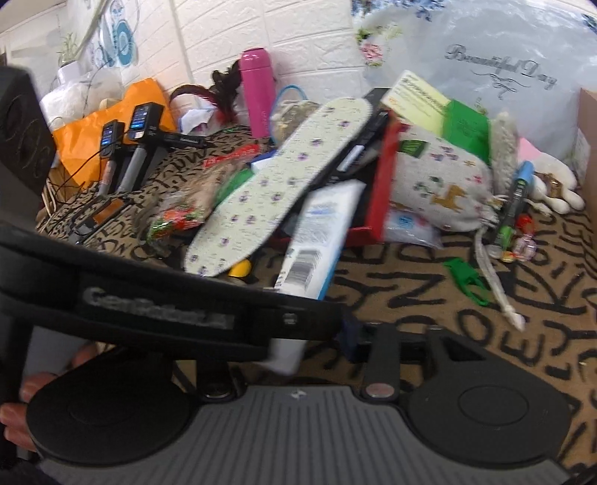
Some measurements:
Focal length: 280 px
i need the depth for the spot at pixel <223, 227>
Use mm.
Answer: Roughly 244 millimeters.
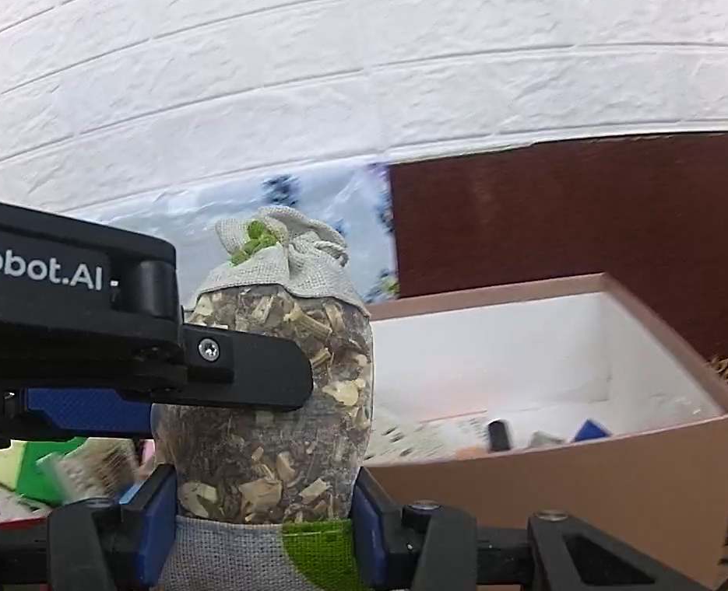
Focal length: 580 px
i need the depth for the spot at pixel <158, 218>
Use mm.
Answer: Roughly 506 millimeters.
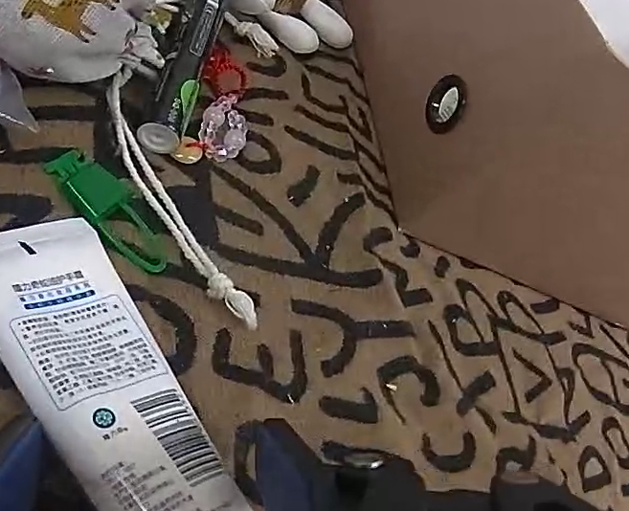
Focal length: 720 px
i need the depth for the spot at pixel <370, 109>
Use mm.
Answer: Roughly 345 millimeters.
